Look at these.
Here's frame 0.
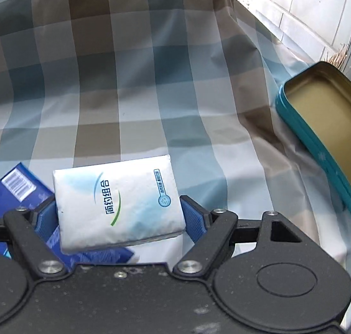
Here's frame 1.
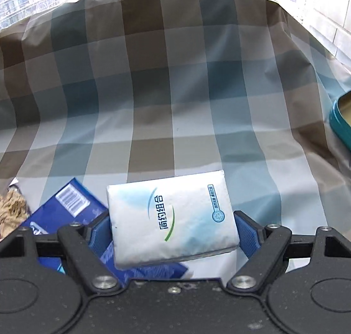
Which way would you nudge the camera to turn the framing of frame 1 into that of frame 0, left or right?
right

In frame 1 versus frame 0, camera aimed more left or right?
left

